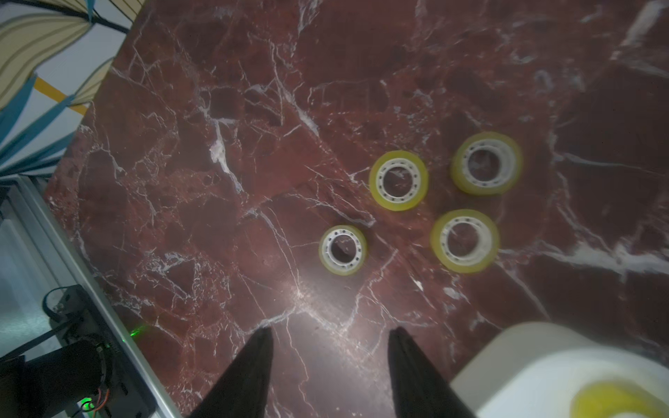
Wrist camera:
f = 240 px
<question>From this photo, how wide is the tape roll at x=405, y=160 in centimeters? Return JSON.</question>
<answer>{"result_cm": 4.7}</answer>
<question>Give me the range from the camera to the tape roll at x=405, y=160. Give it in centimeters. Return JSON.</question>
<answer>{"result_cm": 19.7}</answer>
